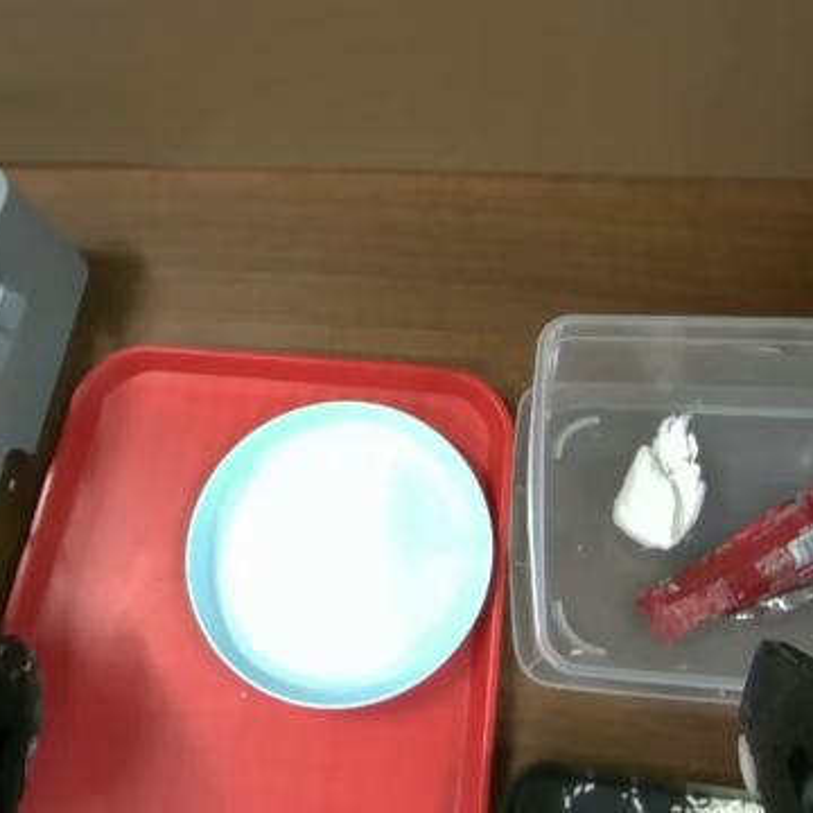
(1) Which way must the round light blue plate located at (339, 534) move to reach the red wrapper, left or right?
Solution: right
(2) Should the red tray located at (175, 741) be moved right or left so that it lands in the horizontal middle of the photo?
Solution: right
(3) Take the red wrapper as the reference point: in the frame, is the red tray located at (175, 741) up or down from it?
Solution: down
